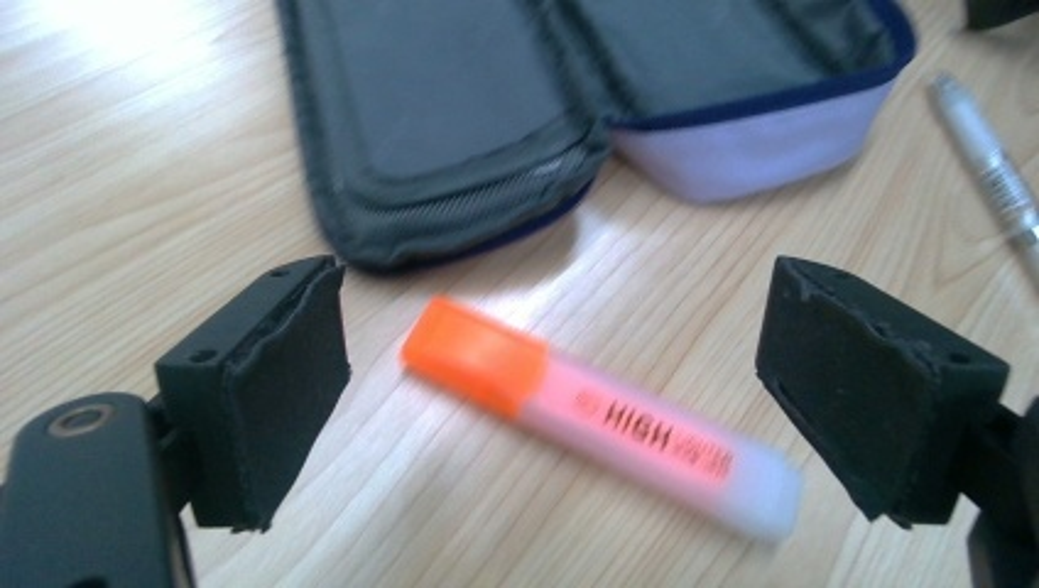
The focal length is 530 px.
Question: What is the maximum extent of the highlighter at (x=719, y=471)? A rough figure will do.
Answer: approximately 5 inches

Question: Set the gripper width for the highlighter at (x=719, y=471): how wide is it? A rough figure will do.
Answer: approximately 1 inch

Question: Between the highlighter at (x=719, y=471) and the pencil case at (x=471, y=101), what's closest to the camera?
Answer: the highlighter

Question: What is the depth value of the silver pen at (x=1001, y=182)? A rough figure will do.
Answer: approximately 9 inches

